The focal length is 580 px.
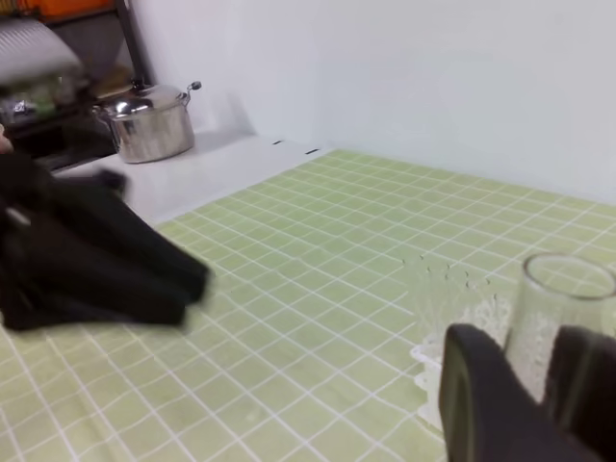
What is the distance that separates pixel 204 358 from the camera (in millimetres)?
626

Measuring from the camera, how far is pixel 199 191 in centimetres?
114.9

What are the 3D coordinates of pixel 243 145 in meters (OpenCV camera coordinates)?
(-0.129, -0.244, 1.401)

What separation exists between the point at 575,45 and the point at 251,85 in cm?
83.7

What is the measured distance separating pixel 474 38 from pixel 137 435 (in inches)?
28.19

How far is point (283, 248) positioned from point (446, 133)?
0.365 meters

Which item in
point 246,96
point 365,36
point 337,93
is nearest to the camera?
point 365,36

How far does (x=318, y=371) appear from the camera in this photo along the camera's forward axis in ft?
1.884

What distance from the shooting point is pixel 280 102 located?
1.363 meters

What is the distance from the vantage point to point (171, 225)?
3.280 ft

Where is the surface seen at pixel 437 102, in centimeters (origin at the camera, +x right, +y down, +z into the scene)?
(23.2, -24.2, 97.9)

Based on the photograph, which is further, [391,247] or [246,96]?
[246,96]

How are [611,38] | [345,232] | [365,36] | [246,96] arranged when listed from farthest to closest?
[246,96] > [365,36] > [345,232] > [611,38]

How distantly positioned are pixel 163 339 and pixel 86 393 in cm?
10.3

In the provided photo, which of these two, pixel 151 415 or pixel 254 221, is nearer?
pixel 151 415

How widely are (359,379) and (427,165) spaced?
23.31 inches

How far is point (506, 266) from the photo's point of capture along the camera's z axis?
69.3 centimetres

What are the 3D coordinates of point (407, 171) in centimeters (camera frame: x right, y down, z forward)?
(19.4, -13.5, 103.8)

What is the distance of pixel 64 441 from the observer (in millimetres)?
543

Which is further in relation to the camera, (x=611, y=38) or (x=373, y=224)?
(x=373, y=224)

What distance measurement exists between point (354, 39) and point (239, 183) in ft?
1.129

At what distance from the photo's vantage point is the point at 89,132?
2.155 meters

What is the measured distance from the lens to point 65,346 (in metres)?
0.696
